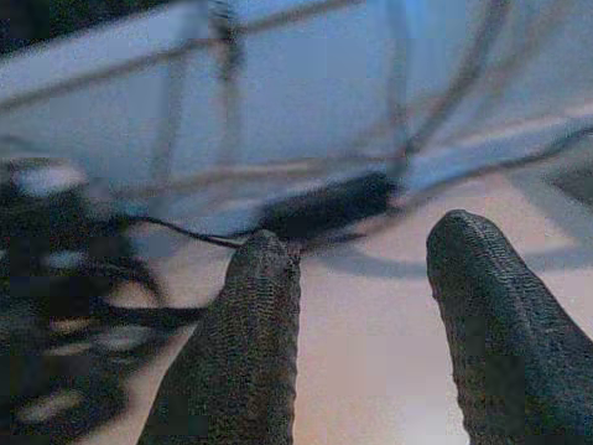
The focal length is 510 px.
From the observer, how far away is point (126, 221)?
51.3cm

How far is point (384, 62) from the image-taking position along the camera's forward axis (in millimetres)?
464

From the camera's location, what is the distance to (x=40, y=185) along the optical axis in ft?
1.521

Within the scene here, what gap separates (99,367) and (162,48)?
0.304 meters

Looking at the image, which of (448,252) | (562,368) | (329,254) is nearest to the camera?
(562,368)

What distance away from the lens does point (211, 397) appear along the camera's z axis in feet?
0.205

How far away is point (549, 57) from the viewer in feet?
1.495

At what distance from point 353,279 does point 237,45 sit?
0.255m

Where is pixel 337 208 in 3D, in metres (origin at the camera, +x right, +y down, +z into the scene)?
(0.039, -0.012, 0.471)

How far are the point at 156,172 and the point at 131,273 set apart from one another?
172 mm

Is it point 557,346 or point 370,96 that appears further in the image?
point 370,96

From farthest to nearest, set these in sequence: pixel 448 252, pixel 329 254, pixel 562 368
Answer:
pixel 329 254 → pixel 448 252 → pixel 562 368

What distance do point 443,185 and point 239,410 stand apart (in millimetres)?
454

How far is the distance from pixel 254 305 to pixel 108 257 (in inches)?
16.98

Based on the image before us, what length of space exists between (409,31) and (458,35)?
46 millimetres

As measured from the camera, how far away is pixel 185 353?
2.77 inches

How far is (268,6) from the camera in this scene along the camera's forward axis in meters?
0.453

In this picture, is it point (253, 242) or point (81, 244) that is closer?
point (253, 242)

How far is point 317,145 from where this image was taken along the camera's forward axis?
0.502m

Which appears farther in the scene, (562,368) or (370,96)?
(370,96)

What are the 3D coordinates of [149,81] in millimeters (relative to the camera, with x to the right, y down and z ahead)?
(-144, -138, 496)

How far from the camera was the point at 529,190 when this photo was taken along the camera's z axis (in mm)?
420

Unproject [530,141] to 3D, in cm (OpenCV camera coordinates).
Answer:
(23.4, -8.0, 48.1)
